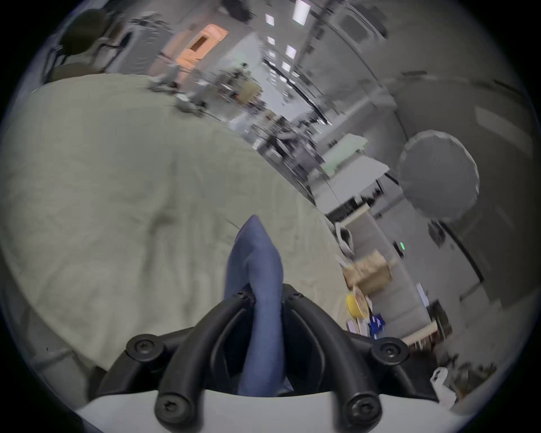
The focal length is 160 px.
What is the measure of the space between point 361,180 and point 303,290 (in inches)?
120.18

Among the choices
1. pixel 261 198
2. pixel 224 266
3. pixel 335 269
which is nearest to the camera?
pixel 224 266

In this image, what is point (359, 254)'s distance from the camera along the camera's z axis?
1.095 metres

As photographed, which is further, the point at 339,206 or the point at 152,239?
the point at 339,206

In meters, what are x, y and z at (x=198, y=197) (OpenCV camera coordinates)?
(-0.179, -0.049, 0.369)

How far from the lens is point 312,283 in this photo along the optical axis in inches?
20.46

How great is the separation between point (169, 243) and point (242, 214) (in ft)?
0.822

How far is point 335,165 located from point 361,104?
11.527 ft

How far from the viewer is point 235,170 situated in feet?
2.018

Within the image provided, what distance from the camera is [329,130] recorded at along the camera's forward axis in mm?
5165

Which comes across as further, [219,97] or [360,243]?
[219,97]

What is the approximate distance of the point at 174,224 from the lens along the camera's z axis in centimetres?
27.2

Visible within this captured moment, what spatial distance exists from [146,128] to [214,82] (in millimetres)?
6310

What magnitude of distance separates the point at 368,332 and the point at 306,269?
583 mm

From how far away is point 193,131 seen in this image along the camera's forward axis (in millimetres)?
562

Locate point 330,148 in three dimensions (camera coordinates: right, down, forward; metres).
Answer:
(2.258, -2.590, 5.428)

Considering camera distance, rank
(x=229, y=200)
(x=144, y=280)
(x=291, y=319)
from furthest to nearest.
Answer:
1. (x=229, y=200)
2. (x=144, y=280)
3. (x=291, y=319)

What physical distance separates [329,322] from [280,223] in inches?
22.08

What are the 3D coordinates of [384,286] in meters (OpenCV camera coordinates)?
(0.741, 0.452, 0.810)

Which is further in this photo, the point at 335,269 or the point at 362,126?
the point at 362,126

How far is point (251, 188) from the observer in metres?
0.629

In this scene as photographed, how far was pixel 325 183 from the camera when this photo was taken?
393.9 cm

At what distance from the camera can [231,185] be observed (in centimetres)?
52.5
